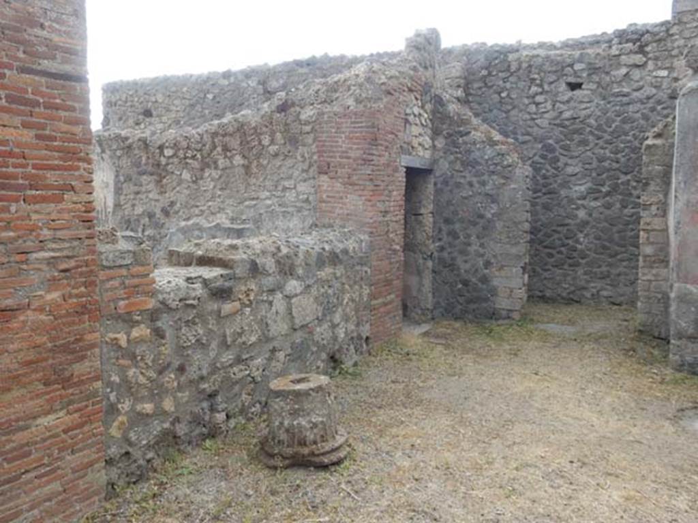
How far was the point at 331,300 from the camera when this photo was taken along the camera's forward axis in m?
6.81

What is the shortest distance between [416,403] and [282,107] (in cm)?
419

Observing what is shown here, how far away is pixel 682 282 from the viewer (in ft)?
23.1

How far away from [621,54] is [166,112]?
9.00 m

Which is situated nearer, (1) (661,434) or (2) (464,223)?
(1) (661,434)

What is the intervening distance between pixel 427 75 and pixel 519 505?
664 centimetres

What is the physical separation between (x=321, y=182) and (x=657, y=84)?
648 cm

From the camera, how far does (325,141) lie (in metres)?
7.77

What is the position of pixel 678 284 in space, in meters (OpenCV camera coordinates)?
(3.70, 0.26, 7.08)

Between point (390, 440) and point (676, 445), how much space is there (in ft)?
7.71

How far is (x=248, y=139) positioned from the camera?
27.4ft

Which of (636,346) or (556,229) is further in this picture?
(556,229)

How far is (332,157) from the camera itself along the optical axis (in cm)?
774

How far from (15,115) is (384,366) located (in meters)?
4.94

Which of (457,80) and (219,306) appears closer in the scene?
(219,306)

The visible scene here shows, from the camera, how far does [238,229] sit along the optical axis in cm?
800

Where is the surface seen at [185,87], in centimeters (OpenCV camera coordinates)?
(-344, -365, 1322)

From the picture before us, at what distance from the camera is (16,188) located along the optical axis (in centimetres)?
333

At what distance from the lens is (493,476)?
4473mm

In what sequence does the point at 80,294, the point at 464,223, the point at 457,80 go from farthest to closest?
the point at 457,80 → the point at 464,223 → the point at 80,294

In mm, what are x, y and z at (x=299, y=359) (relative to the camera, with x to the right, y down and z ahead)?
(-483, 955, 6152)

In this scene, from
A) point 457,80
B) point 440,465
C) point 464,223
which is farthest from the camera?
point 457,80

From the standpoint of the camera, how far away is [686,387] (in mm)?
6645
